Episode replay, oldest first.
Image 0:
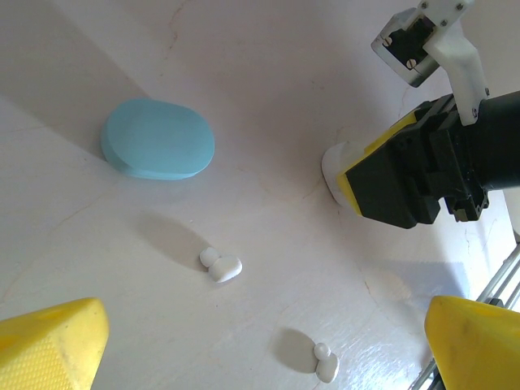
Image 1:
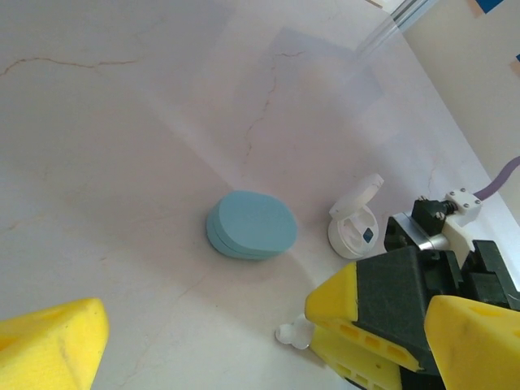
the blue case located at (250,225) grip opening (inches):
2.4
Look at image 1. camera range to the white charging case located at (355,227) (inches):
10.5
